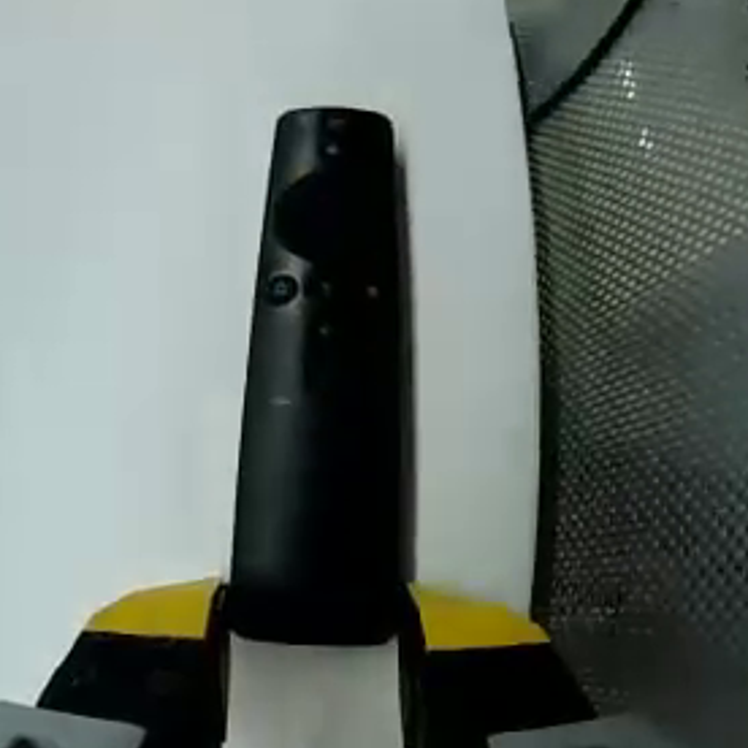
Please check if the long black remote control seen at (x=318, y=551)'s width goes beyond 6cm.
no

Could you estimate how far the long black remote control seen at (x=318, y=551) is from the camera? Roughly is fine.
~11cm

